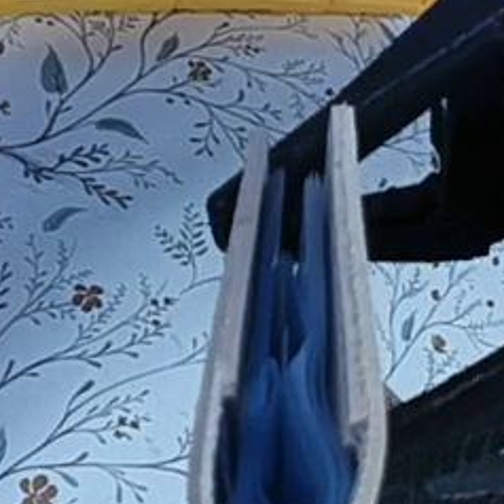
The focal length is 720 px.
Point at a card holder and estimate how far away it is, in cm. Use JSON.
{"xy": [289, 437], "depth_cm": 6.5}
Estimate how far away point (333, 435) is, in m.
0.064
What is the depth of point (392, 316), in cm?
38.4
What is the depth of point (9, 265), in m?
0.286
